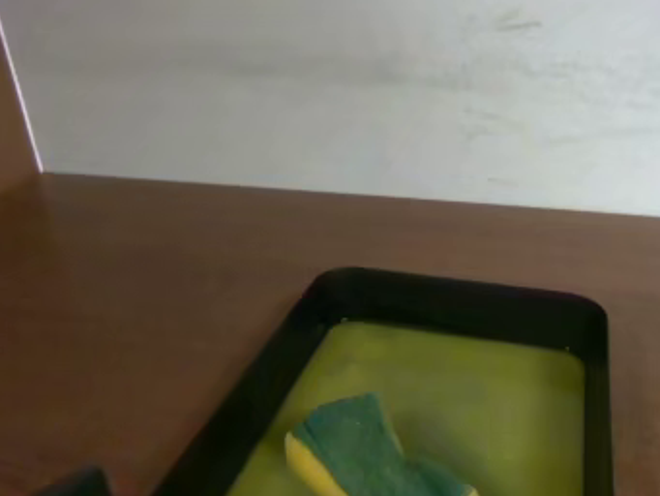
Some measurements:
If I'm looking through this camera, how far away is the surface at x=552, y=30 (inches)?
Looks like 20.5 inches.
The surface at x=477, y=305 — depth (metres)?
About 0.405 metres.
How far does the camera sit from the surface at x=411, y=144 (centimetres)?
Its depth is about 60.8 centimetres.
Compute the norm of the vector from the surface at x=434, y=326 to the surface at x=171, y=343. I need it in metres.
Looks like 0.177 metres.
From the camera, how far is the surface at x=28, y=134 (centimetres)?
Its depth is about 74.3 centimetres.
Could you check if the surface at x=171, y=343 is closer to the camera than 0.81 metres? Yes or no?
yes
